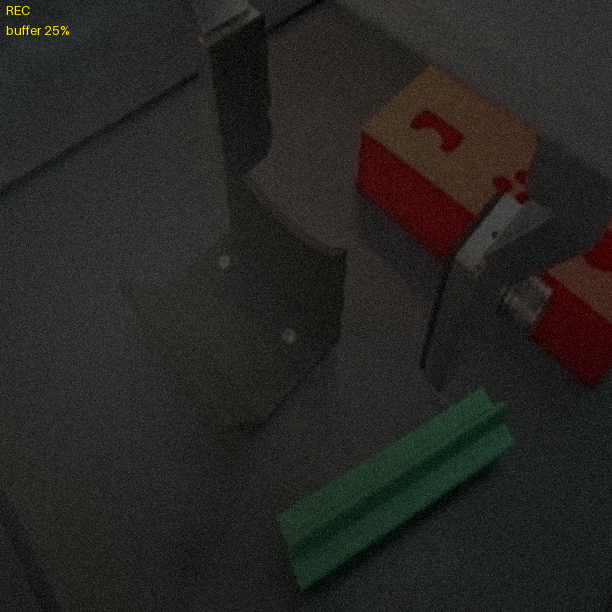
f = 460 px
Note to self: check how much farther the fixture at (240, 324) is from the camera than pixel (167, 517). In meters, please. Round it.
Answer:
0.06m
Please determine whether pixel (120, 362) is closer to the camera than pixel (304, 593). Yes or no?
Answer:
No
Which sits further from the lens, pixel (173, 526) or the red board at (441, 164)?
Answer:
The red board at (441, 164)
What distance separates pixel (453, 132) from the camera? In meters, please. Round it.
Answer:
0.39m
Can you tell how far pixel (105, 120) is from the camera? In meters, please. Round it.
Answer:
0.45m
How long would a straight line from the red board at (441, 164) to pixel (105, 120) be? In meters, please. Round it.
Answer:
0.32m
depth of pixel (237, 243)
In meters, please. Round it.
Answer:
0.38m
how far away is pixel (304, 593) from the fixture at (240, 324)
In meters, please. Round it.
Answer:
0.15m
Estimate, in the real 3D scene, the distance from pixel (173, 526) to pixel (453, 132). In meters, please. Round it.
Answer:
0.32m
